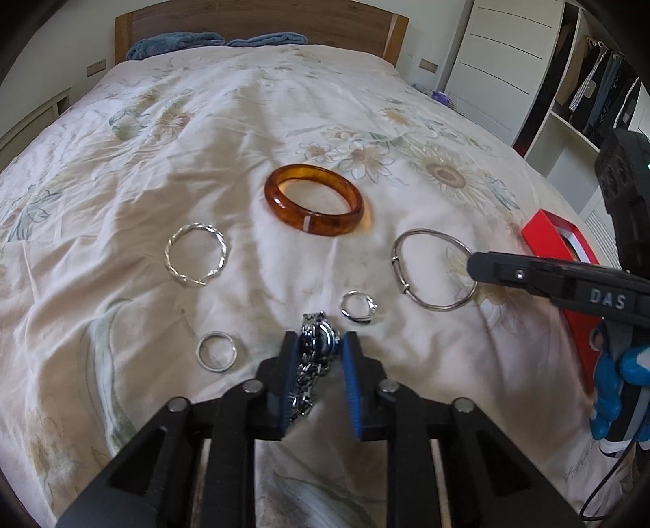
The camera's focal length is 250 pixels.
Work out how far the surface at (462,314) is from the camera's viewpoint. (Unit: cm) 14.4
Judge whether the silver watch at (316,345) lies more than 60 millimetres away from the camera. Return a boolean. true
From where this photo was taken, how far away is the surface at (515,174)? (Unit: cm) 33.8
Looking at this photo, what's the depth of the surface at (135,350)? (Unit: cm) 8.8
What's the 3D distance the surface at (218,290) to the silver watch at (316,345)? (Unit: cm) 6.1
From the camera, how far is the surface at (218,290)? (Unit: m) 0.129
